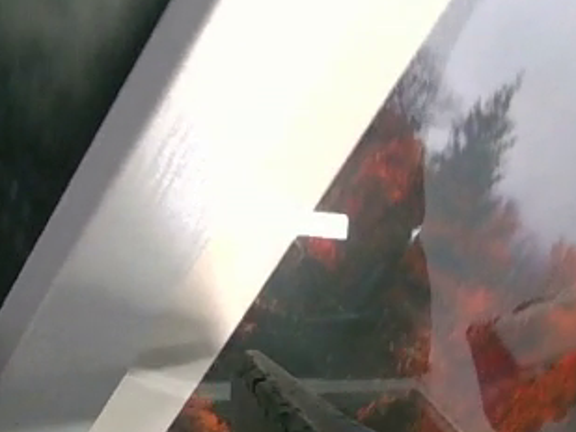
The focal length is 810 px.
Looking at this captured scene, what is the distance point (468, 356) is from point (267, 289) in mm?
59

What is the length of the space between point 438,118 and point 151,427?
0.266 ft

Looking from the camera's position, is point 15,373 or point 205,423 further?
point 205,423

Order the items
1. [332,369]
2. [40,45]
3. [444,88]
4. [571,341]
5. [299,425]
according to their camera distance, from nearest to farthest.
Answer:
[299,425]
[40,45]
[444,88]
[332,369]
[571,341]

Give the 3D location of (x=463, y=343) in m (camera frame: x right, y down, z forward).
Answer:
(0.038, 0.029, 0.192)

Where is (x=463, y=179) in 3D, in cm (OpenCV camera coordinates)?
(3.3, -0.7, 17.1)

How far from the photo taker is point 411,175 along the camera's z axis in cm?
16.4

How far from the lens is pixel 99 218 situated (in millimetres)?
132

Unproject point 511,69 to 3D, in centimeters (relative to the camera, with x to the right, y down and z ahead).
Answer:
(4.0, -2.7, 16.4)

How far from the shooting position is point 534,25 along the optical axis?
16.2 centimetres

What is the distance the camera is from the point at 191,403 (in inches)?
6.43

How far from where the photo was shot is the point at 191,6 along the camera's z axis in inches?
5.05

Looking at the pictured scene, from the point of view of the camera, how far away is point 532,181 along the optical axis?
7.06 inches

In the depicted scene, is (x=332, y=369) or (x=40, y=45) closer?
(x=40, y=45)

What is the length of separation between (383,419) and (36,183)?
0.101m

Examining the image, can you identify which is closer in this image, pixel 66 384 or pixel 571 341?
pixel 66 384

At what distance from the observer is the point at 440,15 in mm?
147

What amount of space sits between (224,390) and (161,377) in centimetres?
1.8

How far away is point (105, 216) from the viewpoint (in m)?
0.132

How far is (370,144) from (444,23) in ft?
0.079

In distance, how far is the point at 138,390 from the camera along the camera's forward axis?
15.2cm

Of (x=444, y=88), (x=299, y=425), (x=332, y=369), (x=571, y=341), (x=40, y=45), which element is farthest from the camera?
(x=571, y=341)

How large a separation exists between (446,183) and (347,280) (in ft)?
0.088
